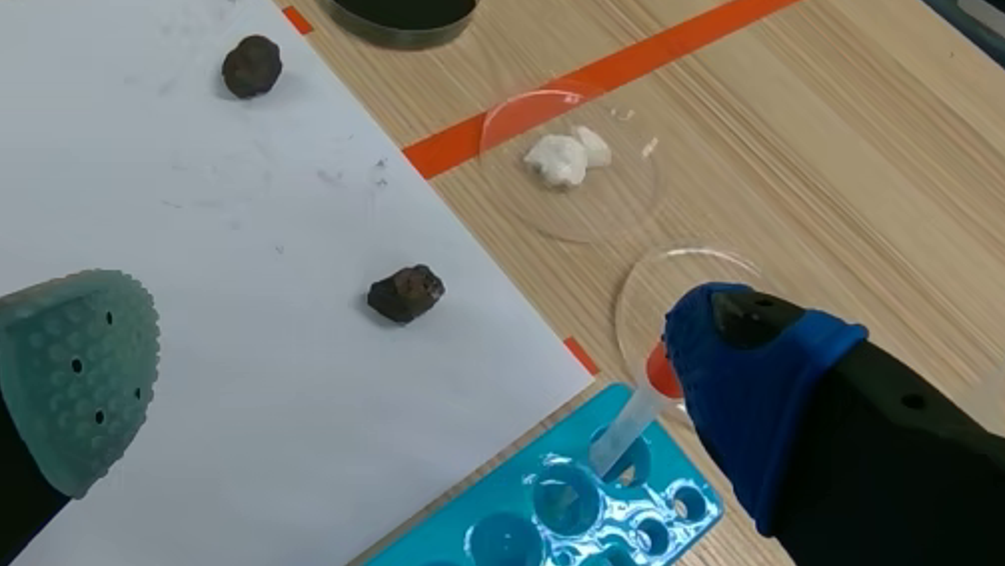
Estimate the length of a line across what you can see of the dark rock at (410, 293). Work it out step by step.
Actual size ≈ 2.9 cm
Edges: (376, 310), (441, 278)
Apparent size = √((441 − 376)² + (310 − 278)²) = 72 px
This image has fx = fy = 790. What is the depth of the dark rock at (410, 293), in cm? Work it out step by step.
Distance from the camera = focal length × actual size ÷ apparent size = 790 × 2.9 ÷ 72 = 31.8 cm
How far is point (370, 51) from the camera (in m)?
0.393
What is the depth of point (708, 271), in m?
0.372
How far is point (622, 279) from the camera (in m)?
0.359
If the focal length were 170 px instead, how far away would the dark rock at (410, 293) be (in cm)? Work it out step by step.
Distance from the camera = focal length × actual size ÷ apparent size = 170 × 2.9 ÷ 72 = 6.8 cm
